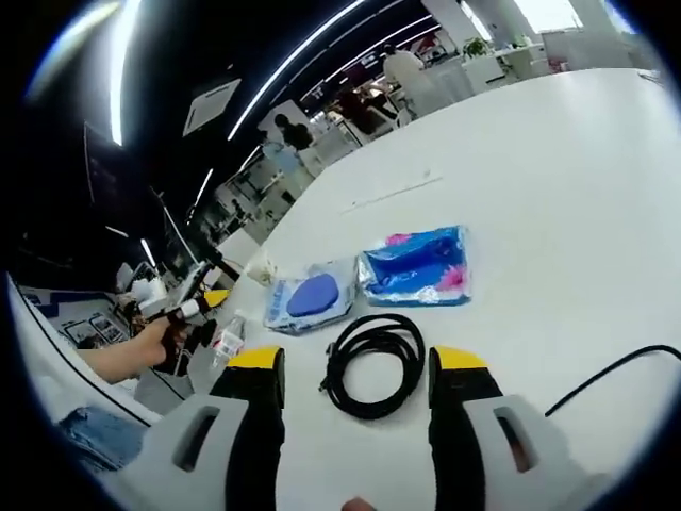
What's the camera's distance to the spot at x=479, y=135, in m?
0.394 metres, roughly.

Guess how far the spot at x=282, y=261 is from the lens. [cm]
The spot at x=282, y=261 sits about 58.7 centimetres away.

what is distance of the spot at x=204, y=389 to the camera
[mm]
Close to 368 millimetres.

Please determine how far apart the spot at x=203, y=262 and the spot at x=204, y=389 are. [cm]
Close to 44.0 centimetres.

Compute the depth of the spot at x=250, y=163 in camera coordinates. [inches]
184.7 inches, roughly.

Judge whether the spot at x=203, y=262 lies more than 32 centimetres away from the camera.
Yep.

